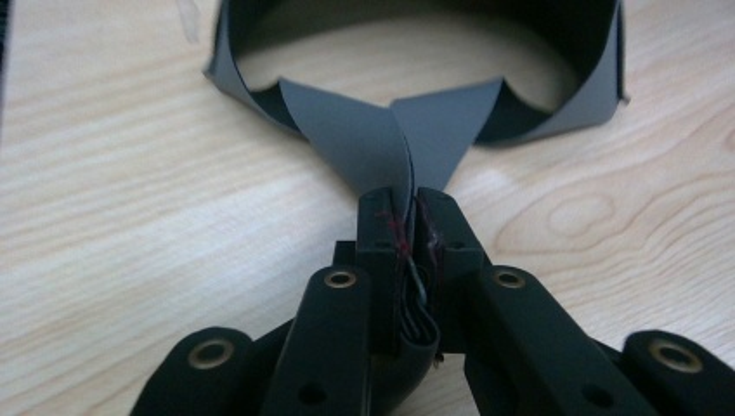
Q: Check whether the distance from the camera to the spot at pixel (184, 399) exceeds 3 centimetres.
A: Yes.
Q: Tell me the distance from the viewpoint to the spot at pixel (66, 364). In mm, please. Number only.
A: 116
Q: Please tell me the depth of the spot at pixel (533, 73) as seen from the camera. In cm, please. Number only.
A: 18.8
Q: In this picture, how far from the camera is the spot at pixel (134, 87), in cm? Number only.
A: 17.9
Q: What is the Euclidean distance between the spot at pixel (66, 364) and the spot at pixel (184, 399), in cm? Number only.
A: 9.7
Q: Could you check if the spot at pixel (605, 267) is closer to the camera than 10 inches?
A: Yes.
